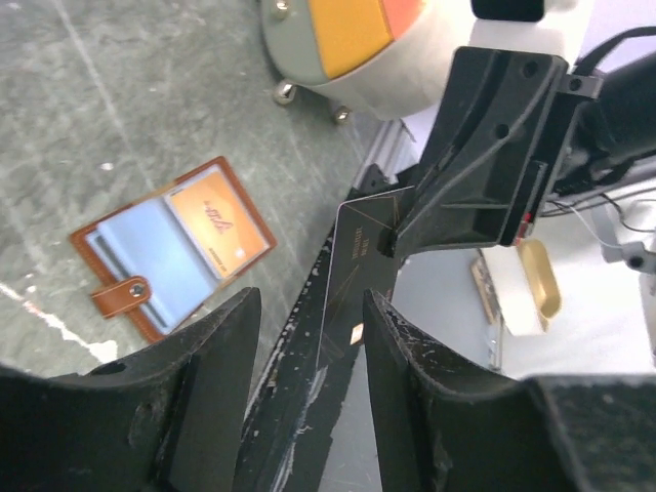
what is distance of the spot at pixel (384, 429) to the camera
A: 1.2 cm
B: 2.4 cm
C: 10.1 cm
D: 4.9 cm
C
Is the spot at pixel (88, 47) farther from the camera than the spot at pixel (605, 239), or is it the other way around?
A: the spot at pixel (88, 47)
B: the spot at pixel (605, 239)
B
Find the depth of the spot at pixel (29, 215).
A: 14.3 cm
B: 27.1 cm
B
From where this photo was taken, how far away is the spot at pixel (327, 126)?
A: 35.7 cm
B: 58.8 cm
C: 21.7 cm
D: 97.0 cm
B
